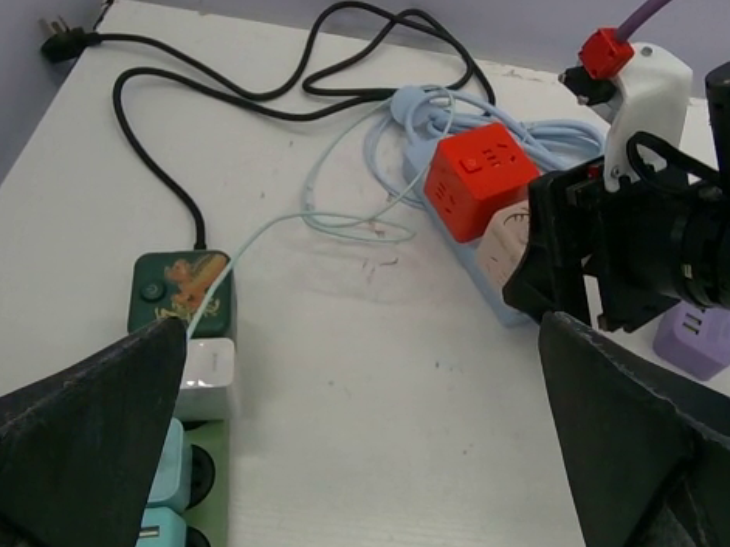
Input: Measuring in pixels up from the bottom edge of the photo, is the red cube socket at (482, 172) at a greater height than the purple power strip?
Output: Yes
Input: Scanning the photo from right to left, which object comes up first: the red cube socket or the purple power strip?
Output: The purple power strip
Input: In the camera image, which way does the gripper travel when it goes straight from the purple power strip over to the red cube socket: right or left?
Output: Left
